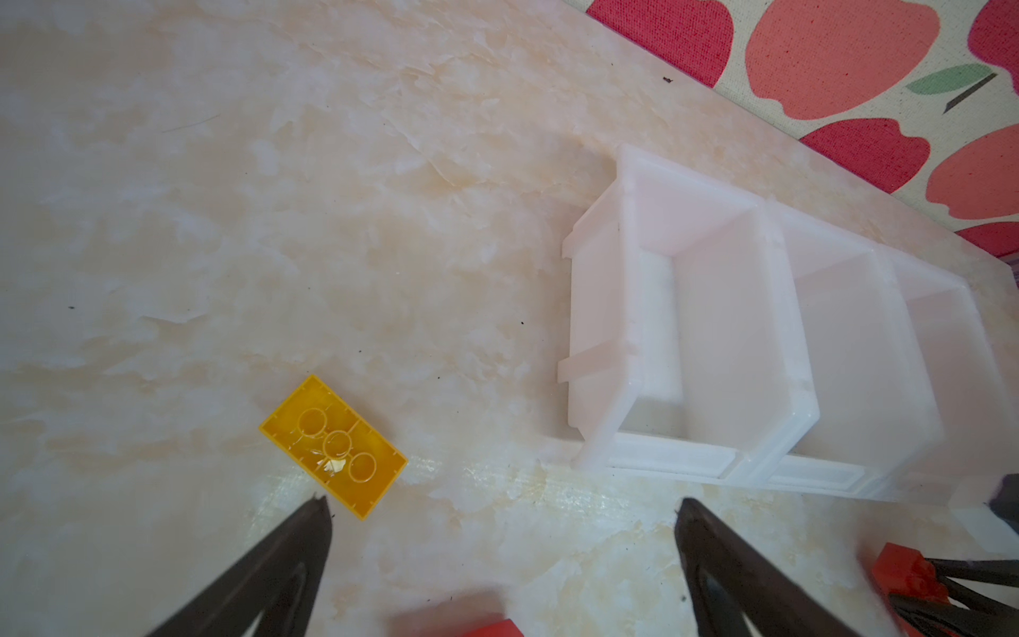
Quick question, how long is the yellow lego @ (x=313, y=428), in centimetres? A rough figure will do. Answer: roughly 6 centimetres
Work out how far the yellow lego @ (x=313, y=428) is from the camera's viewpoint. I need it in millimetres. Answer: roughly 175 millimetres
